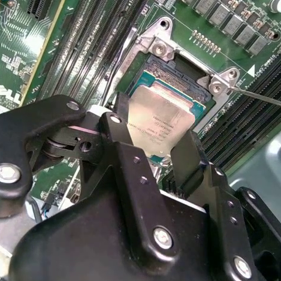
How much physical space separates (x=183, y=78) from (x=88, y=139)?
0.085 m

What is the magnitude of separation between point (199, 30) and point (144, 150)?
0.269ft

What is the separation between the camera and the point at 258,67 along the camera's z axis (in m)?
0.157

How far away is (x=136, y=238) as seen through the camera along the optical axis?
6.0 cm

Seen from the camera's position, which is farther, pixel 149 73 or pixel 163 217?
pixel 149 73

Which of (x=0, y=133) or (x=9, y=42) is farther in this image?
(x=9, y=42)

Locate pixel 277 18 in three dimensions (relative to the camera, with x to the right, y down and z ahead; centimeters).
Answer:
(8.1, -7.2, 14.1)

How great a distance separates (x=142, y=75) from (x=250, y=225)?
0.319 ft

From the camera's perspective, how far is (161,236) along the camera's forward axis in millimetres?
62

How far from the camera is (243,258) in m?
0.071

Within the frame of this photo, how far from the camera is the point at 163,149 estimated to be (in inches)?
6.30

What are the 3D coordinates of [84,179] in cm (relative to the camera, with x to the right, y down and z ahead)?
(-2.4, 1.7, 10.4)

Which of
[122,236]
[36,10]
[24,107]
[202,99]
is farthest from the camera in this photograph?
[202,99]

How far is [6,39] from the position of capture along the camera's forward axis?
148mm

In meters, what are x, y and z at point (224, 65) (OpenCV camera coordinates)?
(0.055, -0.049, 0.156)

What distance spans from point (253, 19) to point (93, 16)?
94 mm

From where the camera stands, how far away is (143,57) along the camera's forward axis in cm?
15.3

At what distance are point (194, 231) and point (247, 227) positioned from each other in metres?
0.041

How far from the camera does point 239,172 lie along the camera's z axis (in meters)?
0.200

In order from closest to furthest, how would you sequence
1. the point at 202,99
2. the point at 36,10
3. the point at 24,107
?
the point at 24,107, the point at 36,10, the point at 202,99

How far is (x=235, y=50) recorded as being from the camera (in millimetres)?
151

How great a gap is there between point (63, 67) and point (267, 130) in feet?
0.501
